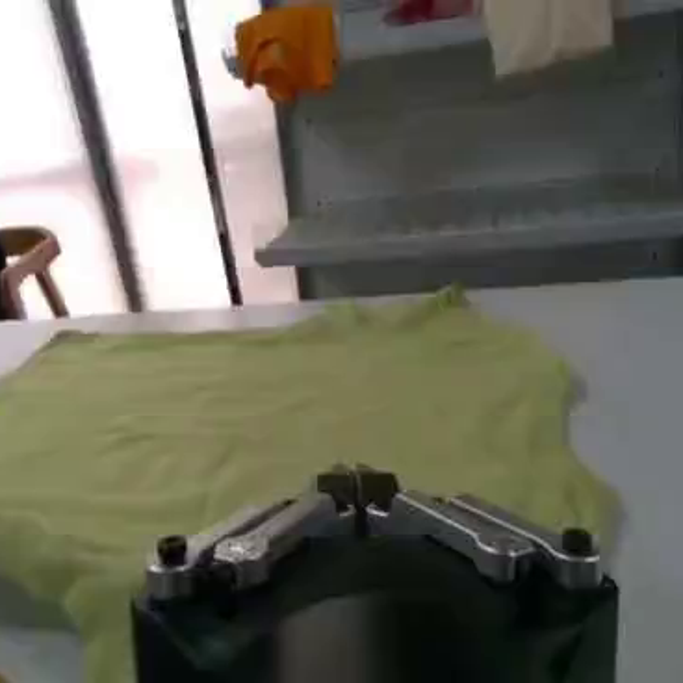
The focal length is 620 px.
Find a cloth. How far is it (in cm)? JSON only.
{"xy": [544, 32], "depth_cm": 99.4}
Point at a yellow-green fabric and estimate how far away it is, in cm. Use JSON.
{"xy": [143, 433], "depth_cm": 44.9}
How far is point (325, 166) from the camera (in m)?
1.518
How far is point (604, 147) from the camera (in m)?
1.367
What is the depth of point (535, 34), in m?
0.997
